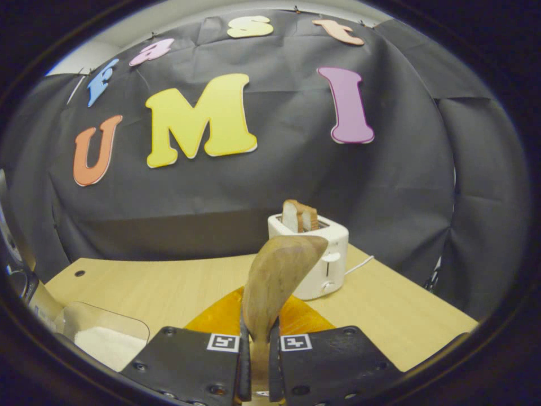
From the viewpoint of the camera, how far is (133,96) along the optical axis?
44.5 centimetres

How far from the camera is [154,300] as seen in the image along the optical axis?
31.9 cm

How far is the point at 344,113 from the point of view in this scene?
17.96 inches

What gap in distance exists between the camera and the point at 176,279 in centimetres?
43.1

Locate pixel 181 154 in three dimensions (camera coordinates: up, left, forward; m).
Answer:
(0.173, 0.270, 0.492)

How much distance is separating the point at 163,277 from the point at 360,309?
1.763 feet

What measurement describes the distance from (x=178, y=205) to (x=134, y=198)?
0.180m

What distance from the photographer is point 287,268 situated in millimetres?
78

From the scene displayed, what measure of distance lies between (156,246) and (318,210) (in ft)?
1.876

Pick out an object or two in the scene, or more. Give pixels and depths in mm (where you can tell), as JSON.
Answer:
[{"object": "black cloth wall", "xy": [405, 169], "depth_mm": 504}, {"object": "wooden table", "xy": [168, 287], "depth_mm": 382}, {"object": "white toaster", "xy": [318, 260]}]

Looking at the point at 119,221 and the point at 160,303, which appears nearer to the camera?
the point at 160,303

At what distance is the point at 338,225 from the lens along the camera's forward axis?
36.3 cm

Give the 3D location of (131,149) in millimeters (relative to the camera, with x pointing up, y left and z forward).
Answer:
(222, 486, 473)

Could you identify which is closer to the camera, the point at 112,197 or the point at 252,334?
the point at 252,334

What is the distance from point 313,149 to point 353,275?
409 mm

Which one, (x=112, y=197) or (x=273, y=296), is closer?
(x=273, y=296)

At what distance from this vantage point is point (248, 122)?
1.568ft

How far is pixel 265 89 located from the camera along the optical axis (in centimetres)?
45.8
